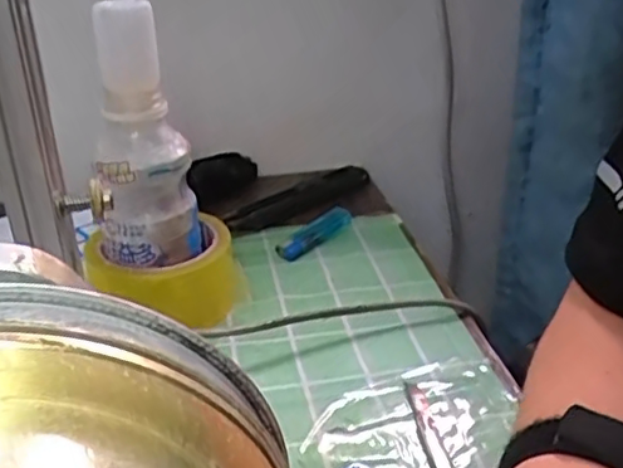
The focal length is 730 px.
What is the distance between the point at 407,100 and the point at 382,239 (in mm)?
169

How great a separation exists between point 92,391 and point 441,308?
37.9 centimetres

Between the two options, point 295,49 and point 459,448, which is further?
point 295,49

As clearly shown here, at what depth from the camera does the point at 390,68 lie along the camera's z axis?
67.4 centimetres

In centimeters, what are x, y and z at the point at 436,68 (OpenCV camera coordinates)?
(11.5, -15.2, 67.7)

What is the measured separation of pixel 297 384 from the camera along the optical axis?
0.437 metres

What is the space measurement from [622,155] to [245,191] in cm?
38.8

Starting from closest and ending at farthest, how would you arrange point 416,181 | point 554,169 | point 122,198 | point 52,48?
1. point 122,198
2. point 52,48
3. point 554,169
4. point 416,181

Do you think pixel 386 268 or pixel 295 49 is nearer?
pixel 386 268

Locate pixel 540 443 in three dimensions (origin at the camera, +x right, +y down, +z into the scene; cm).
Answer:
(8.4, 7.7, 27.0)

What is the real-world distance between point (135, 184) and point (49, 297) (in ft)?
1.000

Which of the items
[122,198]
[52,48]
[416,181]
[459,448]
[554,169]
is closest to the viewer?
[459,448]

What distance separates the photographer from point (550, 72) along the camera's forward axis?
2.074 feet

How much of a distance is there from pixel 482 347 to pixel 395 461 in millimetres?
116

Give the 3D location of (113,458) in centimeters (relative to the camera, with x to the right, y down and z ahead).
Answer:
(-3.6, 4.1, 13.4)

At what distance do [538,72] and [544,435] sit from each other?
17.53 inches

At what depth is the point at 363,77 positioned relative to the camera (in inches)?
27.09

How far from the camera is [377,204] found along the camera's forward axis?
64.8 cm

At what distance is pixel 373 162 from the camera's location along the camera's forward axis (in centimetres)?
70.6

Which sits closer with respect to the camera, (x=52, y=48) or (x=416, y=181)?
(x=52, y=48)

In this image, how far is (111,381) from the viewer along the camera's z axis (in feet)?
0.458

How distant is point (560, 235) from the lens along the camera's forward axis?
66.2 cm

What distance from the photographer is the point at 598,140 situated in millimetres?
628
